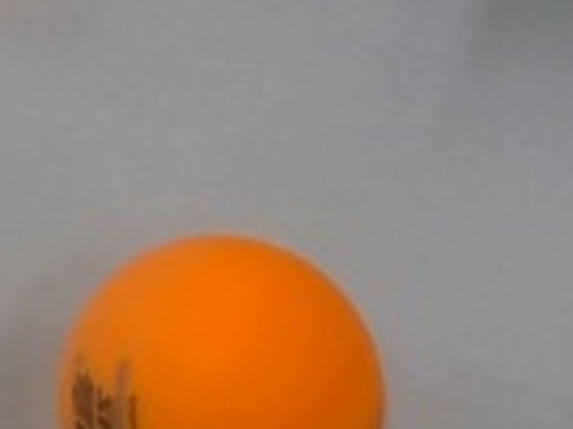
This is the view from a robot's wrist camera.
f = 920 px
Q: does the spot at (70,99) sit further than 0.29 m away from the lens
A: nope
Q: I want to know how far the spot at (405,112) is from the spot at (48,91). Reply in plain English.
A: Going straight from the spot at (405,112) to the spot at (48,91) covers 0.073 m.
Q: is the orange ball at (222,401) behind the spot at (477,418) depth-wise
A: nope
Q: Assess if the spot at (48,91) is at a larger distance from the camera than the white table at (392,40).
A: nope
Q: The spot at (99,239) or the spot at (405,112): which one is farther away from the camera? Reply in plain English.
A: Seen from the camera, of the spot at (99,239) and the spot at (405,112) the further one is the spot at (405,112).
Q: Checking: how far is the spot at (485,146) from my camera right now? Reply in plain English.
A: The estimated depth of the spot at (485,146) from the camera is 0.196 m.
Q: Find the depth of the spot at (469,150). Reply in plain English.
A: As far as I can tell, the spot at (469,150) is 0.194 m from the camera.
